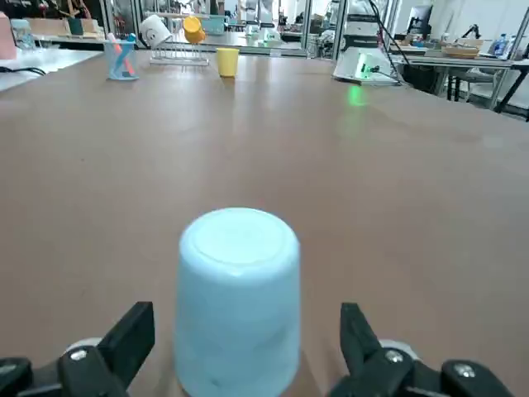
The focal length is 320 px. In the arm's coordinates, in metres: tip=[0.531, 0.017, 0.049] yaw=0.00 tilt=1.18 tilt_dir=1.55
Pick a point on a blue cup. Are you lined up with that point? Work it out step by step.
Blue cup: at (240, 299)
Spot straight below the gripper: (249, 307)
Offset right in the picture ≈ -0.004 m
Offset up in the picture ≈ -0.011 m, ignoring height (the point only appears above the landing spot because of the viewpoint)
Picture right, in the arm's axes = (cos(yaw), sin(yaw)) = (cos(0.00), sin(0.00)) = (1.000, 0.000)
Picture up, in the arm's axes = (-sin(yaw), cos(yaw)) = (0.000, 1.000)
Move = offset right × picture right + offset up × picture up = -0.004 × (1.000, 0.000) + (-0.011) × (0.000, 1.000) = (-0.004, -0.011) m
New position = tip + move = (0.531, 0.017) + (-0.004, -0.011) = (0.527, 0.006) m
Distance to move = √((-0.004)² + (-0.011)²) = 0.012 m
Lined up (within 0.02 m)? 0.012 < 0.02, so yes
